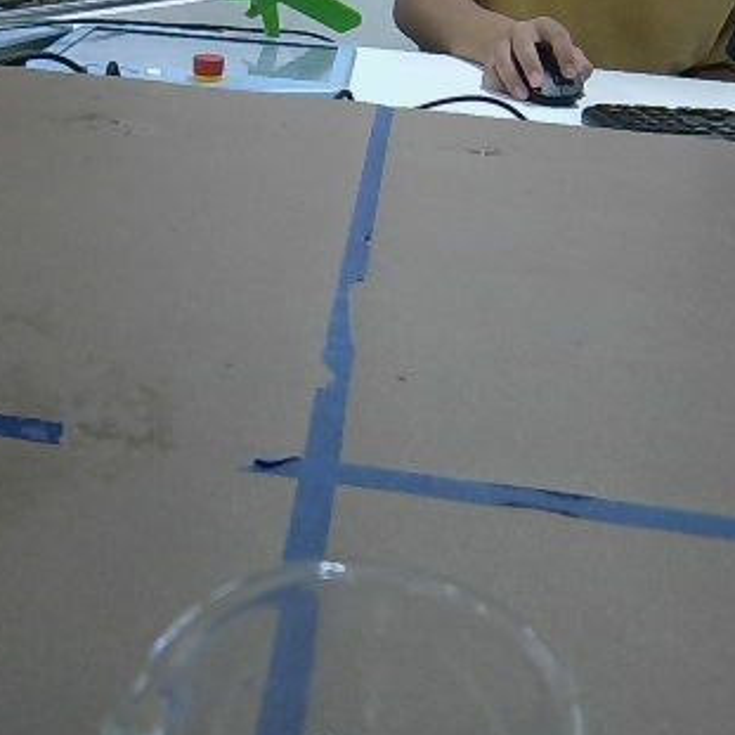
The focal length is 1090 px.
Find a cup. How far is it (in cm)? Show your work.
Location: (329, 707)
Edges: (116, 707), (577, 707)
Span in the image = 577 − 116 = 461 px
True span ≈ 8.9 cm
Depth = focal length × true span ÷ span in the image = 1090 × 8.9 ÷ 461 = 21.0 cm
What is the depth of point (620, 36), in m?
1.437
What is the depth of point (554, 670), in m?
0.227
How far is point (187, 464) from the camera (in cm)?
29.2
